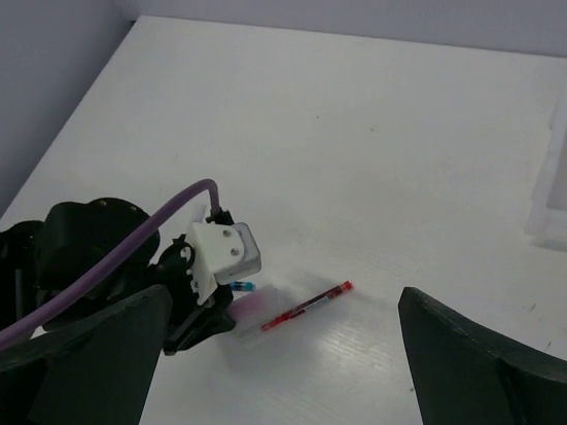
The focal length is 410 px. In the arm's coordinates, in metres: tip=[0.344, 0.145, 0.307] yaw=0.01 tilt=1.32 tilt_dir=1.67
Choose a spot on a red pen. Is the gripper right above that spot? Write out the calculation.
Red pen: at (331, 293)
Spot straight below the gripper: (392, 380)
Offset right in the picture ~ -0.056 m
Offset up in the picture ~ 0.093 m
Picture right, in the arm's axes = (cos(yaw), sin(yaw)) = (cos(0.01), sin(0.01)) = (1.000, 0.010)
Picture up, in the arm's axes = (-sin(yaw), cos(yaw)) = (-0.010, 1.000)
Move = offset right * picture right + offset up * picture up = -0.056 * (1.000, 0.010) + 0.093 * (-0.010, 1.000) = (-0.057, 0.092) m
Target = tip + move = (0.344, 0.145) + (-0.057, 0.092) = (0.287, 0.237) m
Distance to move = sqrt((-0.057)**2 + 0.092**2) = 0.108 m
Lined up (within 0.02 m)? 0.108 >= 0.02, so no
